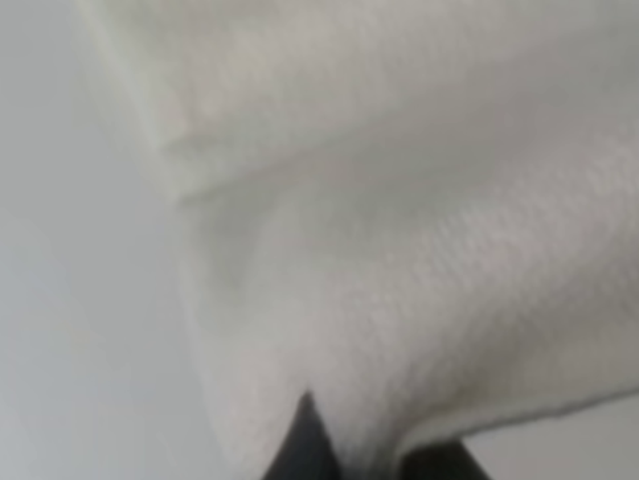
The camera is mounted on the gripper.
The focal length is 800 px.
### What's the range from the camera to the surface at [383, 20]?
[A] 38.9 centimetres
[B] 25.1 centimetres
[B]

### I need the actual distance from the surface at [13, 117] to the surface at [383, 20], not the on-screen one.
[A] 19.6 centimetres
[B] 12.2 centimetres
[B]

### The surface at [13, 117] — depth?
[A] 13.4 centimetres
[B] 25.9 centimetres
[B]

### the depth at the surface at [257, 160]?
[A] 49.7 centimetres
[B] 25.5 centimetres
[B]

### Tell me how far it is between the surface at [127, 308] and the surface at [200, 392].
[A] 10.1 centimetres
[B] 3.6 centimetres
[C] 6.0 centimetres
[B]

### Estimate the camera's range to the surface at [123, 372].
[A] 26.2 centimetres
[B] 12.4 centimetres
[A]

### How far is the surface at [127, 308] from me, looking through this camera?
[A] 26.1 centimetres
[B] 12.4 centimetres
[A]

